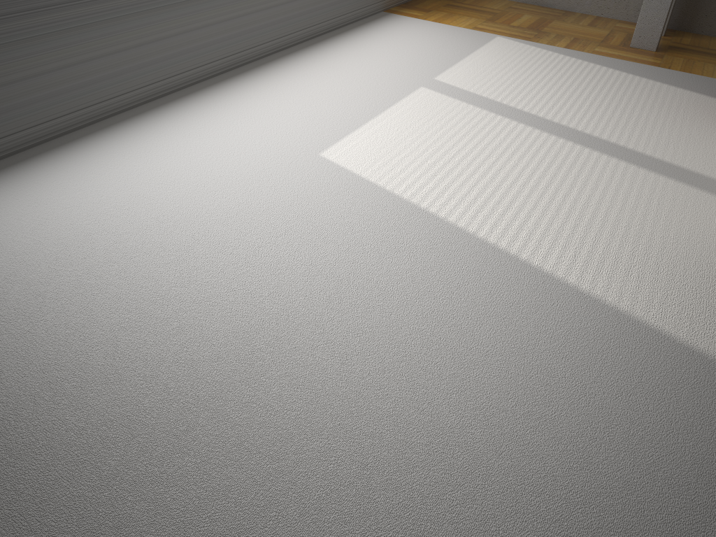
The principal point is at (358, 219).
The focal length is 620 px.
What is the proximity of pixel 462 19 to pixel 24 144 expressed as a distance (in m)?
3.89

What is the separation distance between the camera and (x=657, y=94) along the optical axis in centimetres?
406

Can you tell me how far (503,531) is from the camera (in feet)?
4.58

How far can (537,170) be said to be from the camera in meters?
2.98

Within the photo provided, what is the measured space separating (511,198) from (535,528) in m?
1.57

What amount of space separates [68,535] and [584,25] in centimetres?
557

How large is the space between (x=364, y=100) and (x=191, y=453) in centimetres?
250

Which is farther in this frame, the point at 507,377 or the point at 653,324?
the point at 653,324

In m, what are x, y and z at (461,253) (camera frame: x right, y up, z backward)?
(0.39, -0.13, -2.33)

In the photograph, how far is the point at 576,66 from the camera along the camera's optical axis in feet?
14.7

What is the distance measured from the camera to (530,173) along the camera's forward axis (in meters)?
2.95

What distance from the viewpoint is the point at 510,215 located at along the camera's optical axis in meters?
2.60

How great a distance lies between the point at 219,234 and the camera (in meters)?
2.33

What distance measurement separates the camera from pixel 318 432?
159 cm

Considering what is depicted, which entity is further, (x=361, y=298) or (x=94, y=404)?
(x=361, y=298)

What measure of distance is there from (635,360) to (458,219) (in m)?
0.89

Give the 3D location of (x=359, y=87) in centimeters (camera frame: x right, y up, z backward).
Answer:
(1, 81, -379)

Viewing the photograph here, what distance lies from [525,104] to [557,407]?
94.8 inches

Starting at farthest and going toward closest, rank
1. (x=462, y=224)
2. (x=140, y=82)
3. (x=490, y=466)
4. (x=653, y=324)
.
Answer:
(x=140, y=82) > (x=462, y=224) > (x=653, y=324) > (x=490, y=466)

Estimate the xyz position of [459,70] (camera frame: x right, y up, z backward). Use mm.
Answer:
(690, 1016, -4220)

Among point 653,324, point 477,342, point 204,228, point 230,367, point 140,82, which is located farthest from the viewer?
point 140,82

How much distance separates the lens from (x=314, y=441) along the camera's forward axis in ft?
5.14

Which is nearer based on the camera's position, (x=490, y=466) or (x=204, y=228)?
(x=490, y=466)
